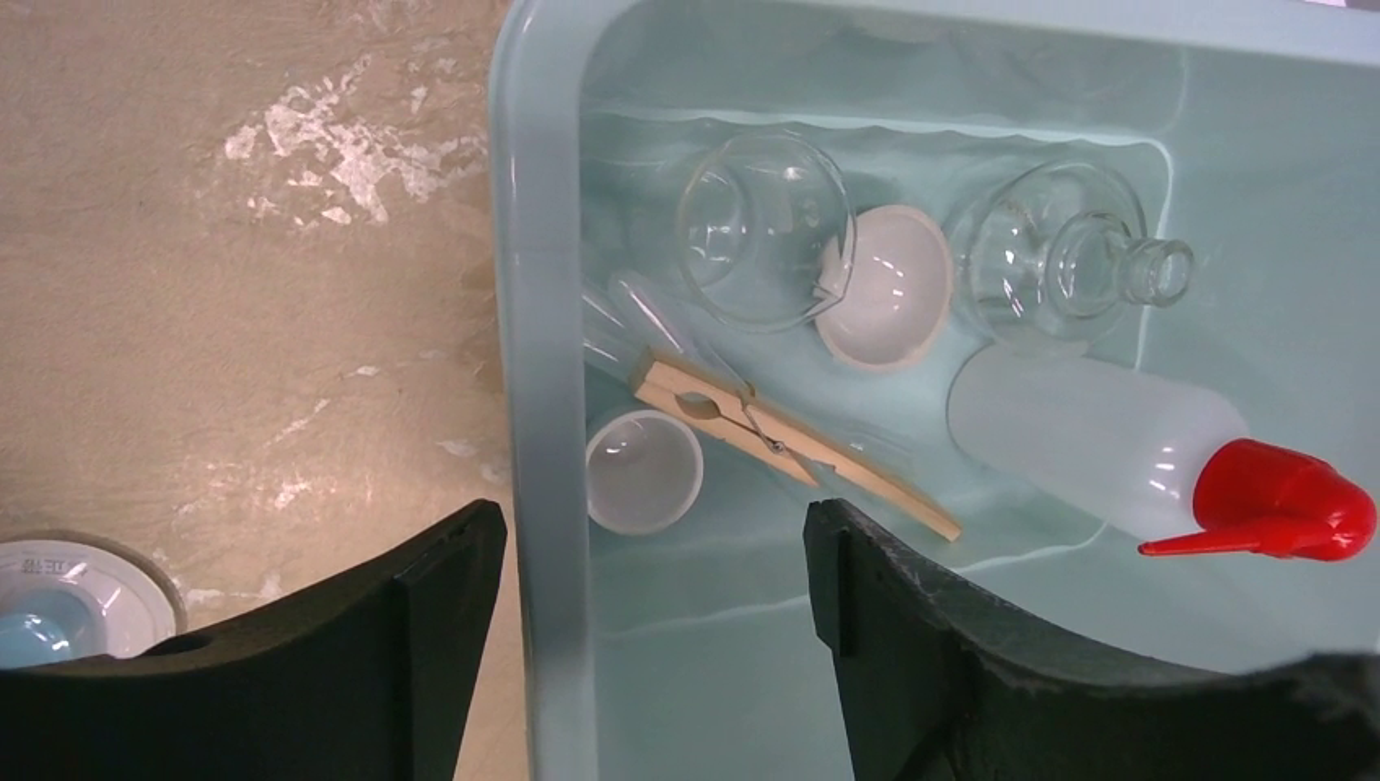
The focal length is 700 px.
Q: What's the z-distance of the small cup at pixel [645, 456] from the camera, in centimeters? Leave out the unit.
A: 26.1
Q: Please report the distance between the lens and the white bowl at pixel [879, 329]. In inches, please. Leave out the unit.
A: 11.3
